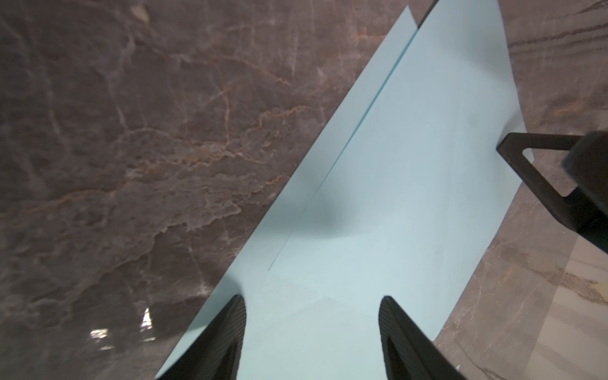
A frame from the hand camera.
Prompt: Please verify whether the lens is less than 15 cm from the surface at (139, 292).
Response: yes

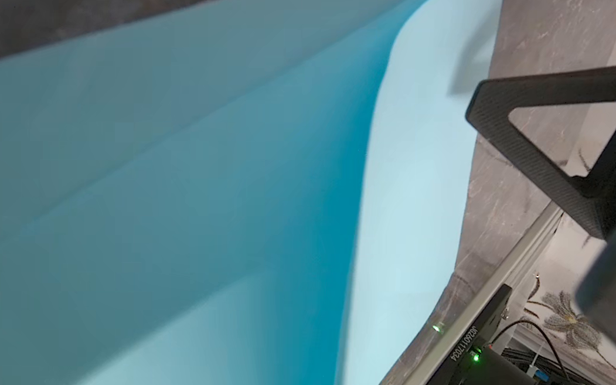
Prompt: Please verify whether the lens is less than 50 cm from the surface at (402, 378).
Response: yes

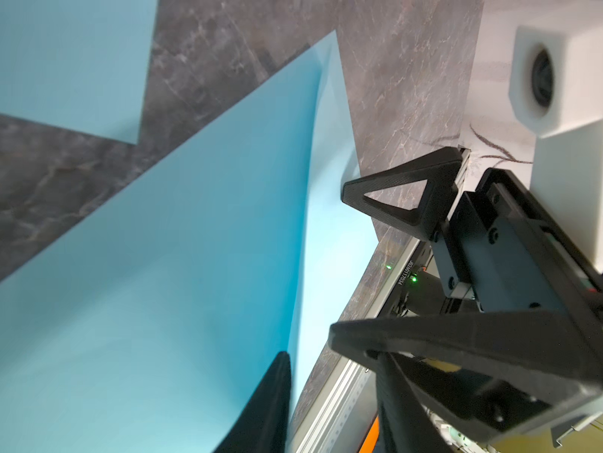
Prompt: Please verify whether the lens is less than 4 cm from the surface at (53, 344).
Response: no

